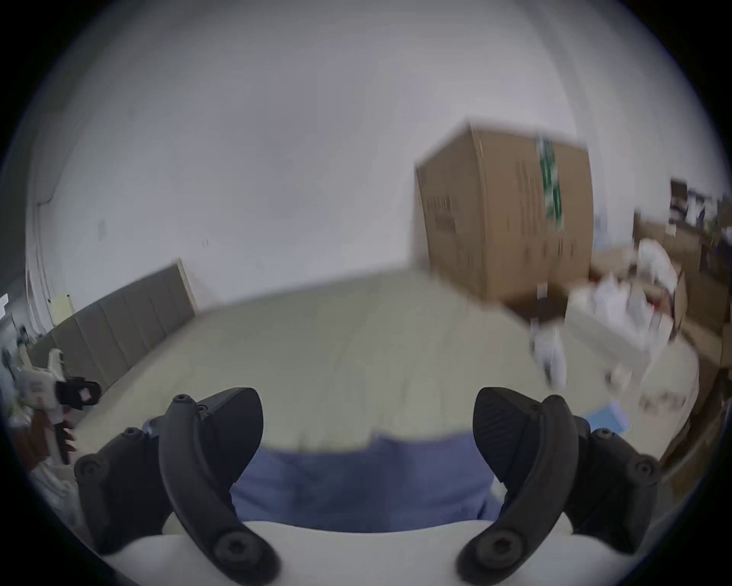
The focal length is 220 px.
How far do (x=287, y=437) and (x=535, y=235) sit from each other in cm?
78.0

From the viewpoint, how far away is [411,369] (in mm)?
425

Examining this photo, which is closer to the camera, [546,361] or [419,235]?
[546,361]

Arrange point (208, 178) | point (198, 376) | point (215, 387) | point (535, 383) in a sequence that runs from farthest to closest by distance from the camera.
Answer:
point (208, 178) → point (198, 376) → point (215, 387) → point (535, 383)

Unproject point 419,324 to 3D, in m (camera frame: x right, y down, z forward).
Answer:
(0.148, 0.085, 0.586)

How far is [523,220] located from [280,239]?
3.586ft

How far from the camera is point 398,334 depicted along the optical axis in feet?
1.840

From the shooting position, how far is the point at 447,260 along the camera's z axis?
2.843ft

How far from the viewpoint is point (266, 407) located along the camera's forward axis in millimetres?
384

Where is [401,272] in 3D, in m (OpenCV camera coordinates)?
(0.182, -0.108, 1.094)

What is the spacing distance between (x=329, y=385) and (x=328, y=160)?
1.022m

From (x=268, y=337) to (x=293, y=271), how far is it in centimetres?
53.8

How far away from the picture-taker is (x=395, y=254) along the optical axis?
1131mm

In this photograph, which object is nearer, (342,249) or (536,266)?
(536,266)

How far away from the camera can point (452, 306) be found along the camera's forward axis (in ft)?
2.086

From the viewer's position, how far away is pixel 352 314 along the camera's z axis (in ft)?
2.405

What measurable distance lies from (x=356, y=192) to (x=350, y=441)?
104.1cm

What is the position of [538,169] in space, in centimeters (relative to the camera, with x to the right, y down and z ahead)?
(49.4, -35.5, 42.1)

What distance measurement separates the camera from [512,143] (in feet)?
1.322

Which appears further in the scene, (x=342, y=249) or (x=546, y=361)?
(x=342, y=249)

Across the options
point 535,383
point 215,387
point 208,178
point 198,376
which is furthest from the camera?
point 208,178

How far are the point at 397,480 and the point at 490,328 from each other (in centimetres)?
41.7

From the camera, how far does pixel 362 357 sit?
0.500 metres
